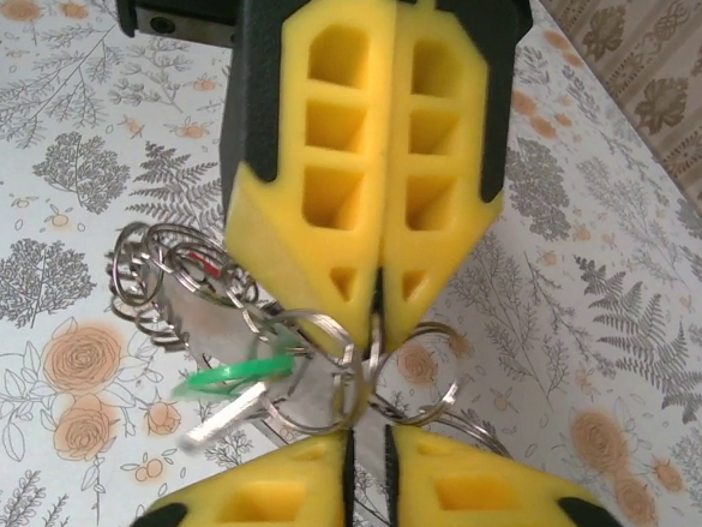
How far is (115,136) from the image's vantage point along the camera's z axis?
35.6cm

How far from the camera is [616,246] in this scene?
1.431 ft

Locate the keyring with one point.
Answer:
(453, 370)

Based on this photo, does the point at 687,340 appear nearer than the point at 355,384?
No

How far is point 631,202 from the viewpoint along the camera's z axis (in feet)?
1.574

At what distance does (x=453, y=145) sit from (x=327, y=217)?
0.028 m

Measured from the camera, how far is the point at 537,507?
6.0cm

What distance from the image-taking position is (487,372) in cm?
32.9

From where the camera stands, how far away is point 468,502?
2.81 inches

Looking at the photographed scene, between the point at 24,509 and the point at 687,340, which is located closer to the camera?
the point at 24,509

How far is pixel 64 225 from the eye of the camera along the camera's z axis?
1.010 feet

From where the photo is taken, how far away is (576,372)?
1.143 ft

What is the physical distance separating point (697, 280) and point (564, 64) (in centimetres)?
32.1

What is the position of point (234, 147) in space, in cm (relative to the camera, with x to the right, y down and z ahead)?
(-2.1, -2.1, 8.4)

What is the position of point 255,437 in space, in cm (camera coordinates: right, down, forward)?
(-5.5, 10.0, 26.8)

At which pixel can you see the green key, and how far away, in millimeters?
[235,373], 106 millimeters

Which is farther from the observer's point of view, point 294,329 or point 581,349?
point 581,349

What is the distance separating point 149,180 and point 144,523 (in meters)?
0.320

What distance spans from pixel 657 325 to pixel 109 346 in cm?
42.5
